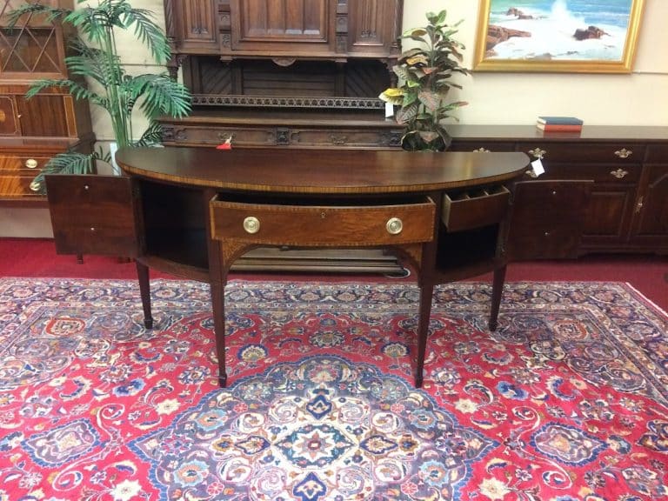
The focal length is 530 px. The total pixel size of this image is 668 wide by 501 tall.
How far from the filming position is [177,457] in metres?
1.87

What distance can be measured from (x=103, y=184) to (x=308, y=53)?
1.63 m

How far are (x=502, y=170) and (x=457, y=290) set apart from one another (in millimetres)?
1172

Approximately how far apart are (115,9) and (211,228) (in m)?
1.85

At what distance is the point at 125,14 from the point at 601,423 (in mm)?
3201

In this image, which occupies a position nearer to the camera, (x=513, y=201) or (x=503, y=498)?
(x=503, y=498)

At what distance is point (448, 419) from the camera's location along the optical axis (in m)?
2.07

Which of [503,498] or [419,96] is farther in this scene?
[419,96]

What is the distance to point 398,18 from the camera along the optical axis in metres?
3.13

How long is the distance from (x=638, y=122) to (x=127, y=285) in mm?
3628

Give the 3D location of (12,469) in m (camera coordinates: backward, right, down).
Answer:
(-1.78, -1.07, 0.73)

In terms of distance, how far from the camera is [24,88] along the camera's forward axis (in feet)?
10.9

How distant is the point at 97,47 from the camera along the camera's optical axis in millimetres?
3504

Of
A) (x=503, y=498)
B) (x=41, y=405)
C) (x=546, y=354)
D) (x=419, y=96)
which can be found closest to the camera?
(x=503, y=498)

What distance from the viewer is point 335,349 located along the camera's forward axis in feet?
8.33

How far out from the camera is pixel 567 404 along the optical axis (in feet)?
7.11

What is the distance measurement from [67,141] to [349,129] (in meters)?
1.79

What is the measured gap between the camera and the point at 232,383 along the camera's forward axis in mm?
2281

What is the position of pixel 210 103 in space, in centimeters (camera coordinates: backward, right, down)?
(-344, -80, -94)

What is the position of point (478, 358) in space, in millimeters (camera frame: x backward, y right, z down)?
(-2477, 671, 501)

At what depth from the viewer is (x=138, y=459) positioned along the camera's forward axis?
184 centimetres

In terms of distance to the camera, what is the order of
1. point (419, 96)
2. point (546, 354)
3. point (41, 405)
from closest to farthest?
point (41, 405), point (546, 354), point (419, 96)

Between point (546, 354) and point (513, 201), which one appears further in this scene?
point (546, 354)
